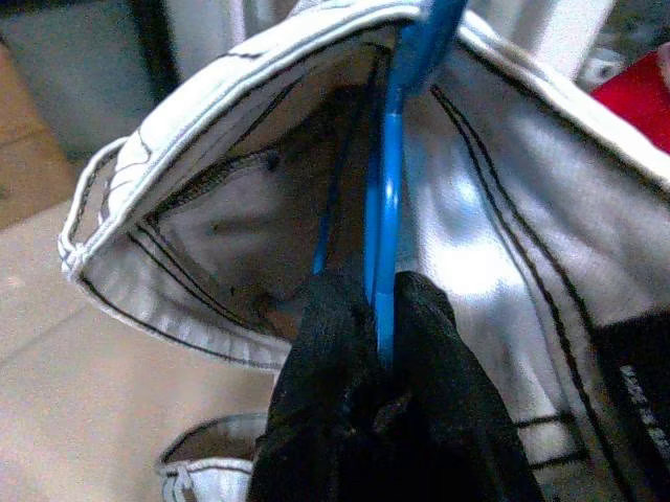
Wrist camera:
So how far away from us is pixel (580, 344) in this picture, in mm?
Approx. 98 mm.
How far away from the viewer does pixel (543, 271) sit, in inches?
Approx. 4.0 in.
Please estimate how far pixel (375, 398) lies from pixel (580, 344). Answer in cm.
Approx. 6.1 cm.
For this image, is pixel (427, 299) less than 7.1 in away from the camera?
Yes.
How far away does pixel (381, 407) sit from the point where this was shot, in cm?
Approx. 6.6 cm.
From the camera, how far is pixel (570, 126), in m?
Approx. 0.078 m.
